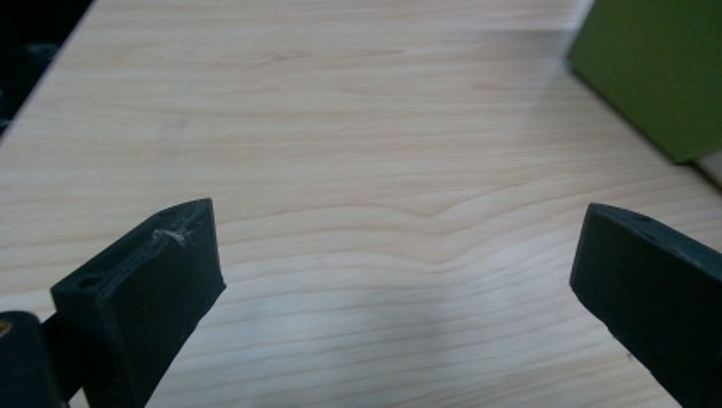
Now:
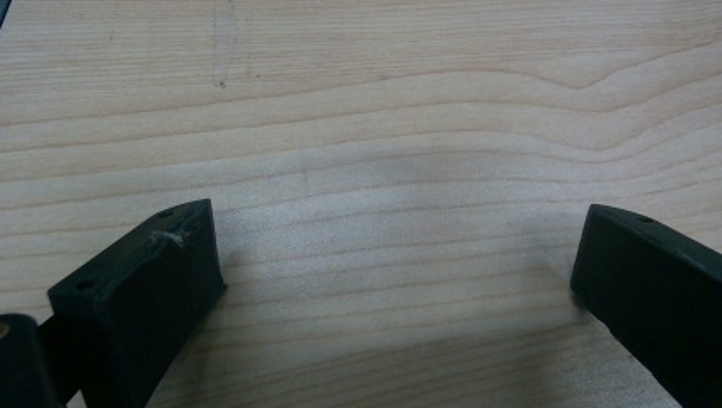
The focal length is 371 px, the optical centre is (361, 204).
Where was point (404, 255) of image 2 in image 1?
[281, 352]
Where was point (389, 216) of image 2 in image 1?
[273, 321]
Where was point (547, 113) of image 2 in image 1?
[403, 236]
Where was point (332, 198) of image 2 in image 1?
[230, 307]
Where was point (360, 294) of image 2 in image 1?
[241, 387]
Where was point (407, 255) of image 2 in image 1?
[284, 352]
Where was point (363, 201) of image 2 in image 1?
[254, 309]
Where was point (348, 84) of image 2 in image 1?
[254, 217]
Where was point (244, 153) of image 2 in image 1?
hidden
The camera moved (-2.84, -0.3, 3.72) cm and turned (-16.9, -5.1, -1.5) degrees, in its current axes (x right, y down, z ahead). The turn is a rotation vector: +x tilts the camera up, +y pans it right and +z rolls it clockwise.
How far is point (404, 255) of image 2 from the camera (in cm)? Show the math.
Match in image 1: (281, 352)
Lens distortion: small
With the camera's turn undone = (281, 352) rotated by (16.9, 5.1, 1.5) degrees = (317, 233)
Disparity in x = 317 - 404 = -87 px
Pixels from centre = 317 - 361 = -44 px
Depth = (focal length * move right - pixels from centre * move ahead) / disparity = (371 * (-2.84) - (-44) * 3.72) / (-87) = (-1053.64 - (-163.68)) / (-87) = -889.96 / (-87) = 10.2 cm
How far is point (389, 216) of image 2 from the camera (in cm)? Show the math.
Match in image 1: (273, 321)
Lens distortion: small
With the camera's turn undone = (273, 321) rotated by (16.9, 5.1, 1.5) degrees = (309, 205)
Disparity in x = 309 - 389 = -80 px
Pixels from centre = 309 - 361 = -52 px
Depth = (focal length * move right - pixels from centre * move ahead) / disparity = (371 * (-2.84) - (-52) * 3.72) / (-80) = (-1053.64 - (-193.44)) / (-80) = -860.2 / (-80) = 10.8 cm
